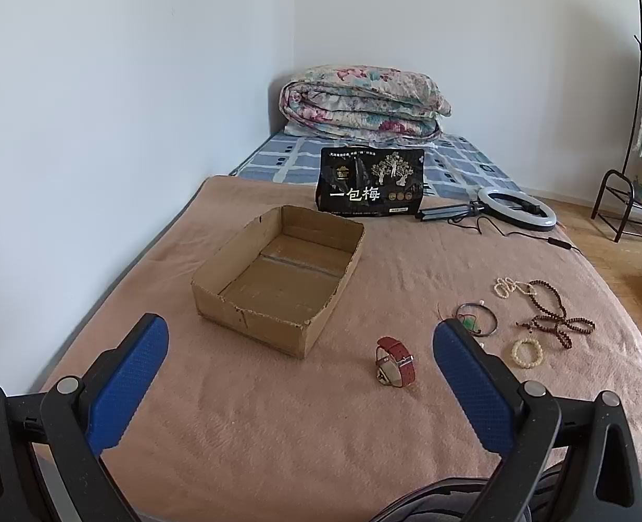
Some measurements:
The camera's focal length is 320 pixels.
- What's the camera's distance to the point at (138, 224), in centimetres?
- It's about 52.0 cm away.
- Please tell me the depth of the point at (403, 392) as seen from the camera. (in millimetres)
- Maybe 348 mm.
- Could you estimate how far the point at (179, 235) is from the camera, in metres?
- The point at (179, 235) sits about 0.578 m away.
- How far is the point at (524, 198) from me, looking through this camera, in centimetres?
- Estimated at 85.4 cm.
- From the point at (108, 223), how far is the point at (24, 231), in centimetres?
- They're about 17.4 cm apart.
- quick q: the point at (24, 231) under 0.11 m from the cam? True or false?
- False.
